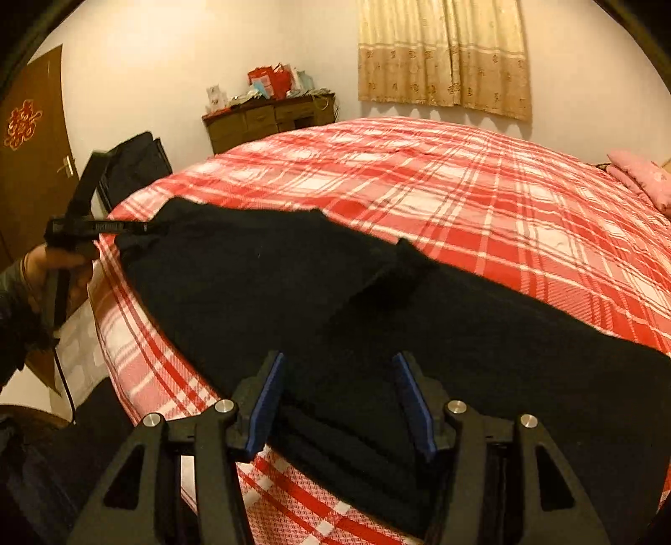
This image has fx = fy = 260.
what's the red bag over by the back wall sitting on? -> The red bag is on top of the wooden desk.
I'd like the distance from the camera to the pants at (293, 293). In cm, please. -> About 16.4 centimetres.
Depth of the spot at (134, 164) from the viewer (cm)? -> About 122.5 centimetres.
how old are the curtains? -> Can't tell their age from a photo.
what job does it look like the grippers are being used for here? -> It looks like they're being used to spread out or fold a dark piece of clothing.
